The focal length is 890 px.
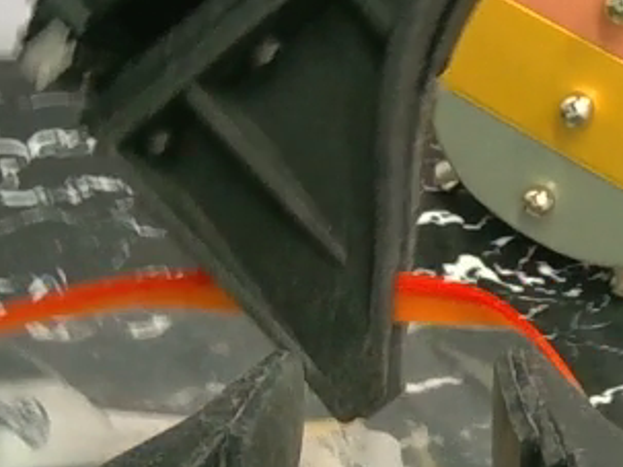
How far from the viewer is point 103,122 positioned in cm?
18.7

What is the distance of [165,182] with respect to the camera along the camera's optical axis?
19.6cm

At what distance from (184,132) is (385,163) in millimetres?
43

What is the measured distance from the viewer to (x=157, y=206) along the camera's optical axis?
0.640ft

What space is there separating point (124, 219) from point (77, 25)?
441mm

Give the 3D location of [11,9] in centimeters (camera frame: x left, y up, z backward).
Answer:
(22.8, 17.3, -73.5)

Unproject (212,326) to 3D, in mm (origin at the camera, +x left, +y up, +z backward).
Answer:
(22, -22, -214)

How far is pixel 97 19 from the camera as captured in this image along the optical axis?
17.3cm

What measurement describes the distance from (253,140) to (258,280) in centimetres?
3.1

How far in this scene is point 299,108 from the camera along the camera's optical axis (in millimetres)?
190

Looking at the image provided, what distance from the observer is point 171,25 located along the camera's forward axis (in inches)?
7.17

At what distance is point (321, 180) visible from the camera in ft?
0.627

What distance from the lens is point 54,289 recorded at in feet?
1.828

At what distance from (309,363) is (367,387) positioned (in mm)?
14

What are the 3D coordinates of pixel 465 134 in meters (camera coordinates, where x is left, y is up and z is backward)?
(-0.107, 0.068, -0.609)

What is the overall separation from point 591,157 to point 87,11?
439 mm

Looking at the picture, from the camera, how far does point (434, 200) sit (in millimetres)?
667
